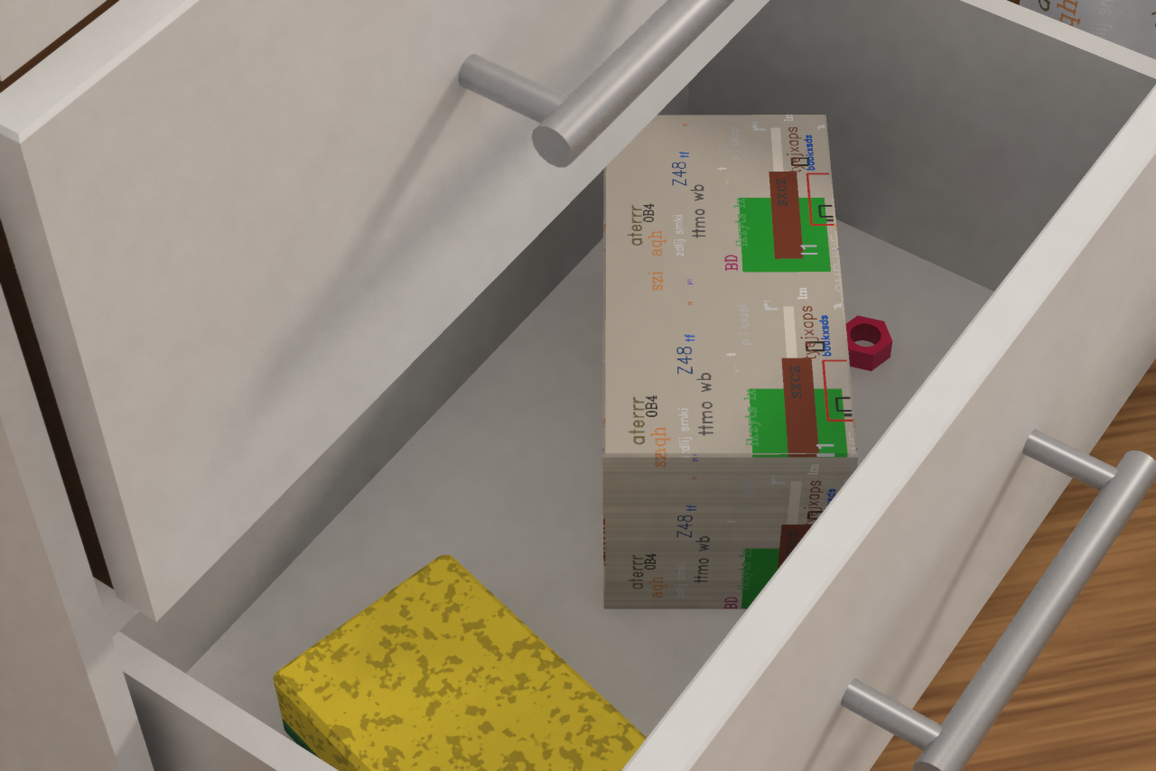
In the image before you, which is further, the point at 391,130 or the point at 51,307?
the point at 391,130

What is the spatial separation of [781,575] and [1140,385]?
0.929 feet

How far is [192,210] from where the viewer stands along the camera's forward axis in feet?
1.373

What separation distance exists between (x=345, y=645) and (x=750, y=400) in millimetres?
136

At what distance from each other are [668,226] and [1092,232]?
0.145m

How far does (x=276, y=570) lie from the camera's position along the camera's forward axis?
0.672 metres

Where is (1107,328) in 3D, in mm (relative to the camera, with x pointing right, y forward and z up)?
(156, 638, 17)

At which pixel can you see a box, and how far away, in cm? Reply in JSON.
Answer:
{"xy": [720, 357], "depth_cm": 63.0}

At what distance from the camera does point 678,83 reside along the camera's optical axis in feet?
1.915

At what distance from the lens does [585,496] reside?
2.275 ft

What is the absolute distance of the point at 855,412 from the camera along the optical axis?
2.345 ft

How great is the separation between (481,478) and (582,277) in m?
0.095

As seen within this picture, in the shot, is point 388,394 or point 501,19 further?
point 388,394

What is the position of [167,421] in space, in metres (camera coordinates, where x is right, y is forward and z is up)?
(-0.084, 0.444, -0.007)

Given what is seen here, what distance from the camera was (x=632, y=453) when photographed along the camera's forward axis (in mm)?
607

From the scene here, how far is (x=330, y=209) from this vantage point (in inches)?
18.14

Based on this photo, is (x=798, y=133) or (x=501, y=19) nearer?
(x=501, y=19)

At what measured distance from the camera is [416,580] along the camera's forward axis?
63.7 cm
